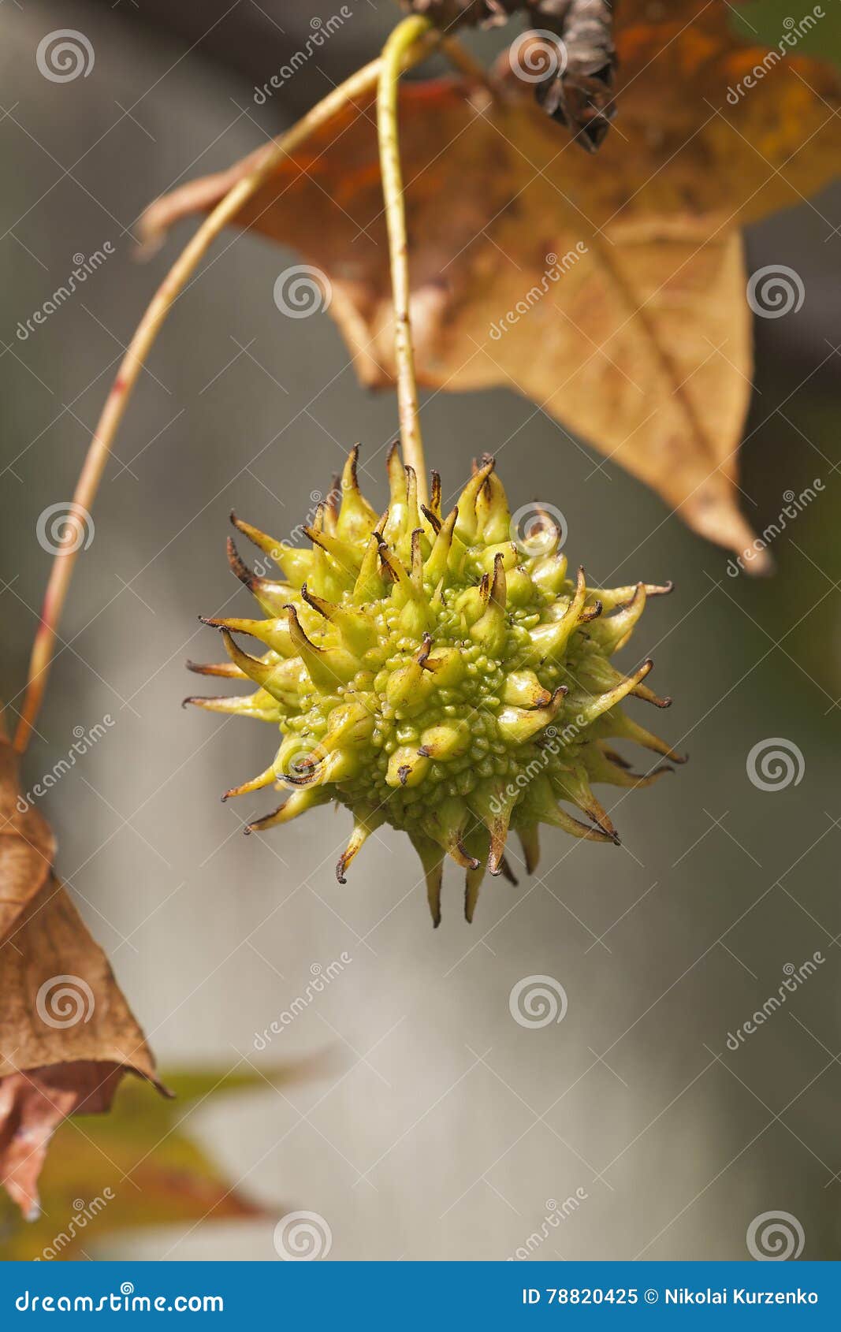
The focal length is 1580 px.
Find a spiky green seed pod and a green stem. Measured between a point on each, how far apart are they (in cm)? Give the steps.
Spiky green seed pod: pixel (436, 674), depth ≈ 11.2 cm
Green stem: pixel (397, 239), depth ≈ 12.5 cm
Offset in the image plane ≈ 3.5 cm
Depth offset = 12.5 - 11.2 = 1.3 cm
Distance = √(offset in the image plane² + depth offset²) = √(3.5² + 1.3²) = 3.7 cm
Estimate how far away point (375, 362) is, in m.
0.158
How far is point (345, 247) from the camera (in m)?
0.162
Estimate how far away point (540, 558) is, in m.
0.120
